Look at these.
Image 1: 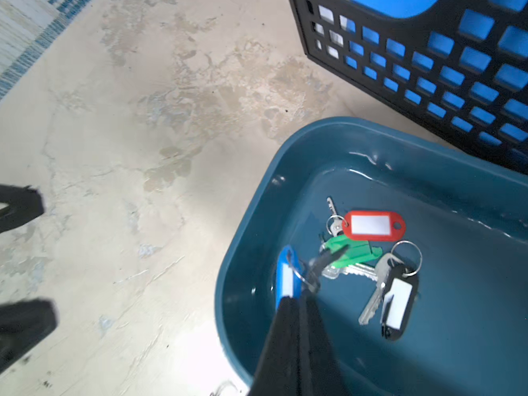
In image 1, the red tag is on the right.
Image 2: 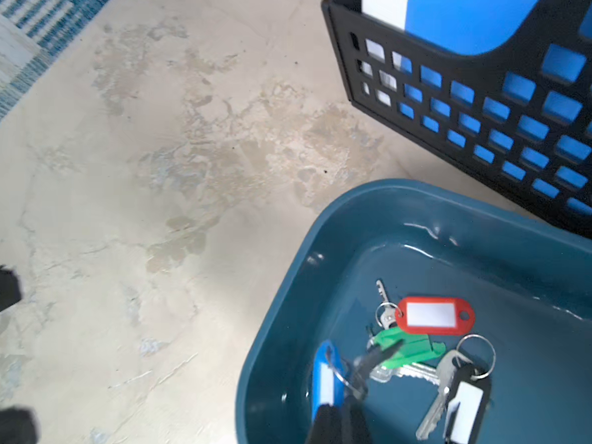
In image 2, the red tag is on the right.
